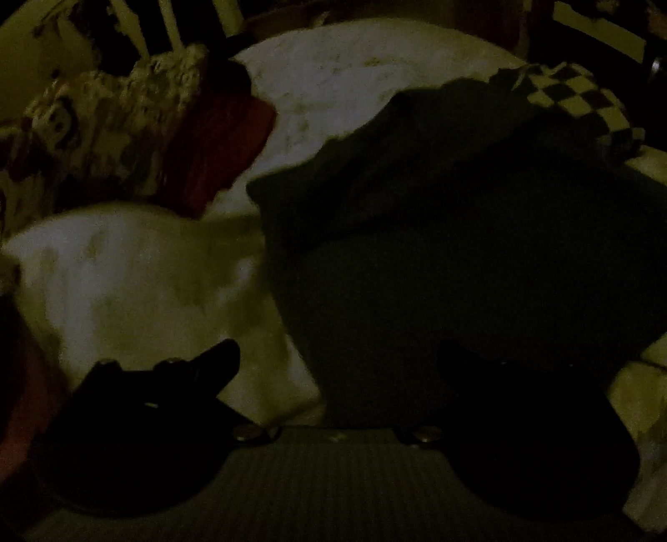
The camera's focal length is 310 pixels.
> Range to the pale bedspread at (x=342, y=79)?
62.9 cm.
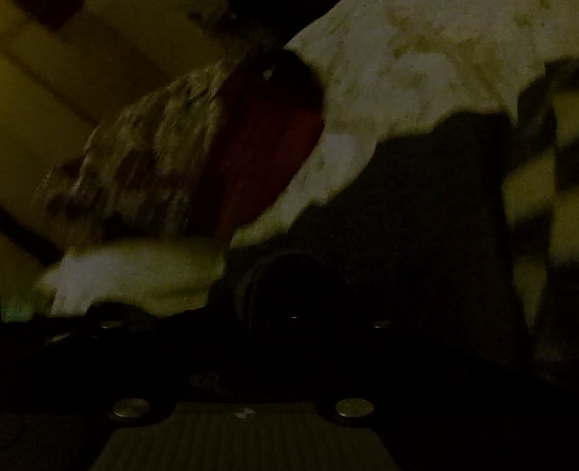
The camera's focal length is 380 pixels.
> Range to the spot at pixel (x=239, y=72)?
69.2 cm.
